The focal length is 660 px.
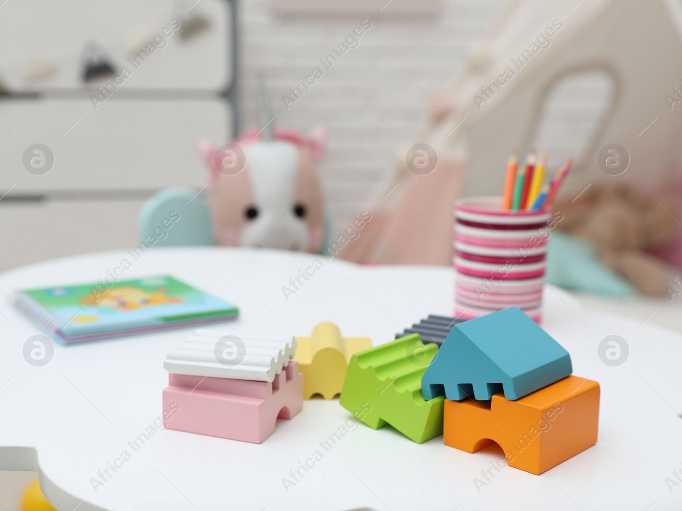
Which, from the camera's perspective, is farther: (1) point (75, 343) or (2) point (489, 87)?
(2) point (489, 87)

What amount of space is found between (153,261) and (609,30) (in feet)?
4.50

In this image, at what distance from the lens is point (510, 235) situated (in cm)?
76

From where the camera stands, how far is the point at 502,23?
1.87 metres

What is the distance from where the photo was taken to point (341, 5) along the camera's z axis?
95.1 inches

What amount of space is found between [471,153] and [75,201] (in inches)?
50.7

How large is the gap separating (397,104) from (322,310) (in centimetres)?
188

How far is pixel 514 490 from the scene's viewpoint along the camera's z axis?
433 mm

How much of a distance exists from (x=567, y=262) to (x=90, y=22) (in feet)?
5.28

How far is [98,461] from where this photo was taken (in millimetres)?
463

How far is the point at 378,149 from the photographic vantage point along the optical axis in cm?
259

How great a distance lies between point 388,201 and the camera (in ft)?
6.66

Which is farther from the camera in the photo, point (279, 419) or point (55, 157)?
point (55, 157)

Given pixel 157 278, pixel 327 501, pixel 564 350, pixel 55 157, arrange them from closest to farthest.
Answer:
1. pixel 327 501
2. pixel 564 350
3. pixel 157 278
4. pixel 55 157

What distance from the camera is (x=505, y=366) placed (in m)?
0.45

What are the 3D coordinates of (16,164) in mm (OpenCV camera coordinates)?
(-1051, -293, 2104)

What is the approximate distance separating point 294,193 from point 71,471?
102 cm

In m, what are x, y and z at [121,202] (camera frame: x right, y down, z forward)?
(-0.73, -0.18, 2.17)

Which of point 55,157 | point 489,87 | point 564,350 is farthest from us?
point 55,157

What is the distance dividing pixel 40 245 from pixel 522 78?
158cm

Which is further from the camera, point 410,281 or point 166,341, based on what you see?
point 410,281

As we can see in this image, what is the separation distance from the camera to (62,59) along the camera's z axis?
2065 millimetres

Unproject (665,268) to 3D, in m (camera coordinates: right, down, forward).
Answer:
(0.89, 0.04, 1.83)
